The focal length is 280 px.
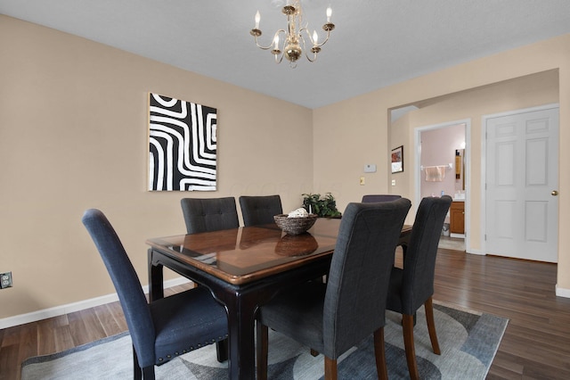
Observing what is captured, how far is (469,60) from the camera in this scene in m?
3.00

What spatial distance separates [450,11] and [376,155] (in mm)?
1967

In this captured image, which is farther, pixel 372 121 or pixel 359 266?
pixel 372 121

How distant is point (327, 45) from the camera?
2.65 meters

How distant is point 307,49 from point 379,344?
2.57m

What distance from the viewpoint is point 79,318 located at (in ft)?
7.57

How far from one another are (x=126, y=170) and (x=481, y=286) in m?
3.82

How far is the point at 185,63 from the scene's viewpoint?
301 cm

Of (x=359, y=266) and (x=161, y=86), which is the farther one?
(x=161, y=86)

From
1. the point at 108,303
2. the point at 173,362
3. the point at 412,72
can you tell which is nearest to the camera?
the point at 173,362

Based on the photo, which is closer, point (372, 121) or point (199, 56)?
point (199, 56)

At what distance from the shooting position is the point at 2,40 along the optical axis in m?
2.15

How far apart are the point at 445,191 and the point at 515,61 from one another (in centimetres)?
407

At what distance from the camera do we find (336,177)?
443 cm

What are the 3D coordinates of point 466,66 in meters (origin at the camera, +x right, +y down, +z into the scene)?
(2.01, -1.37, 3.06)

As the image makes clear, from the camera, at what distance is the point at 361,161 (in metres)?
4.09

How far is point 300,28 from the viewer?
7.72 feet

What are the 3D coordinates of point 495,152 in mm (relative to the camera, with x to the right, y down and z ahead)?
(3115, -560, 4082)

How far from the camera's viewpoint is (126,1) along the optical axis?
6.55 feet

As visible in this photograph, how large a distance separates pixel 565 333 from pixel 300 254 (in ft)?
7.10

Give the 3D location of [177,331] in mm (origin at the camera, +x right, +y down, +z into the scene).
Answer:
(-447, 588, 1150)

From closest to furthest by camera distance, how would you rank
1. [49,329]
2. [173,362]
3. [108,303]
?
[173,362]
[49,329]
[108,303]

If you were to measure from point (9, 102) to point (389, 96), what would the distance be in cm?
394
